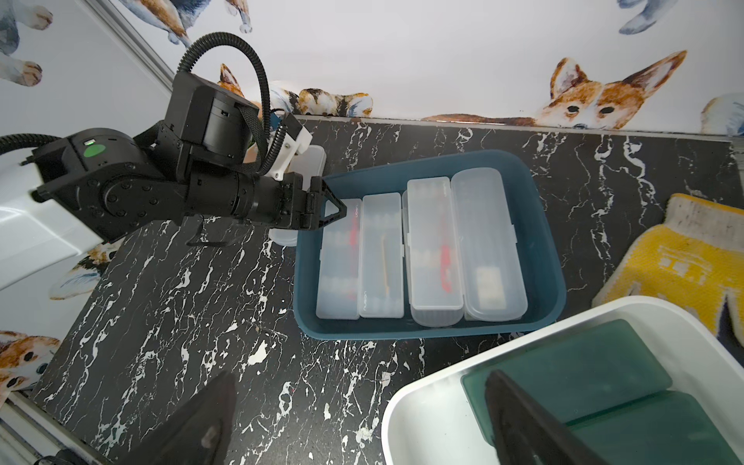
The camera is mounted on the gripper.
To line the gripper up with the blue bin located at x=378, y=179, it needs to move 1.1 in to the right.
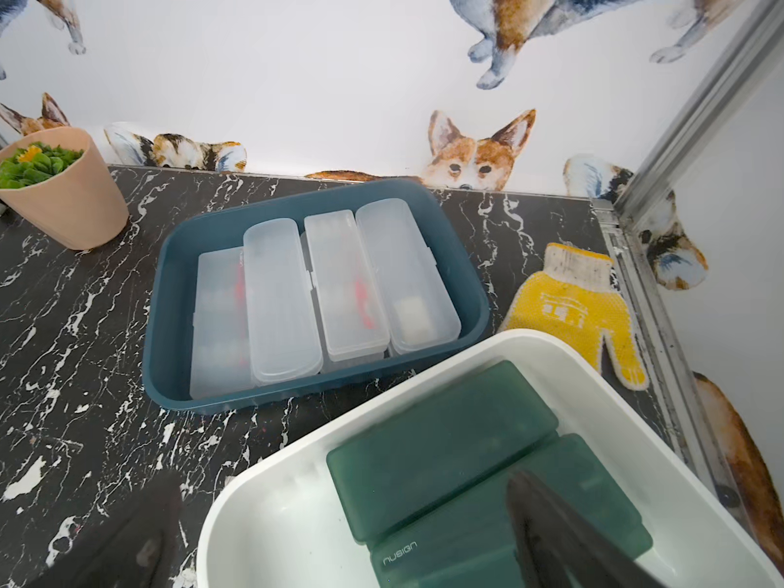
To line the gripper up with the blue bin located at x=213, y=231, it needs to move 7.2 in to the left.
